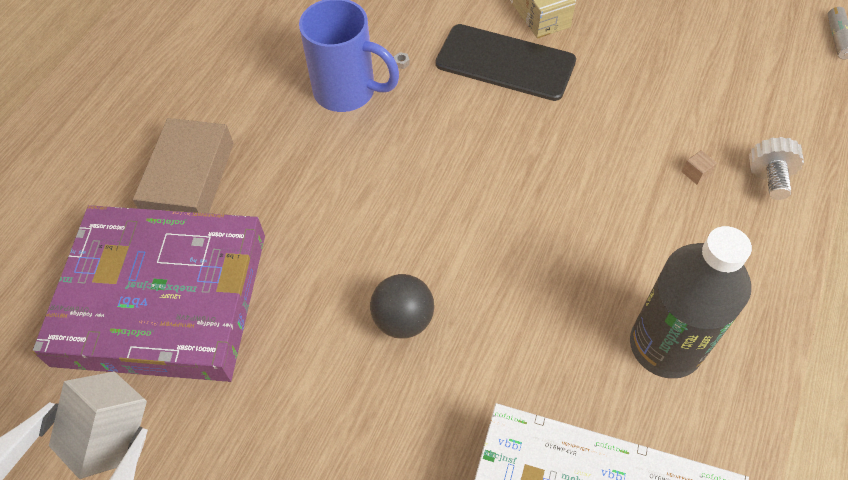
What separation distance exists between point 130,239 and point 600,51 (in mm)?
542

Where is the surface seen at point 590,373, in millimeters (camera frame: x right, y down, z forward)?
(145, 117, 670)

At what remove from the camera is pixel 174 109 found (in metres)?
0.835

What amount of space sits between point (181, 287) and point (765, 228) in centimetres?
55.3

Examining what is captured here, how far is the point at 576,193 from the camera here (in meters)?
0.769

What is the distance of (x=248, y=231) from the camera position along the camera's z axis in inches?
27.91

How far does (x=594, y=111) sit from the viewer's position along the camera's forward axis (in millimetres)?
824

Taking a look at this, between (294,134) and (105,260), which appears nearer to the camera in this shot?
(105,260)

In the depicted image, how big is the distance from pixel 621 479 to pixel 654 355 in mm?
120

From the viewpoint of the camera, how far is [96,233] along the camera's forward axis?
0.711 metres

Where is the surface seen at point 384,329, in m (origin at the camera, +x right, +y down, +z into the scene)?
(-0.034, 0.077, 0.660)

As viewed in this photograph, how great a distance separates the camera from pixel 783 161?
0.744m

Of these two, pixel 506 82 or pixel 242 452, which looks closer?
pixel 242 452

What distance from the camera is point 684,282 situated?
1.850ft

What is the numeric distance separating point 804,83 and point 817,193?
148 mm

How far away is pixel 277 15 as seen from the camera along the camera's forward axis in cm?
90.9

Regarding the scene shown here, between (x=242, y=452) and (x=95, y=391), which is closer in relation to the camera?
(x=95, y=391)
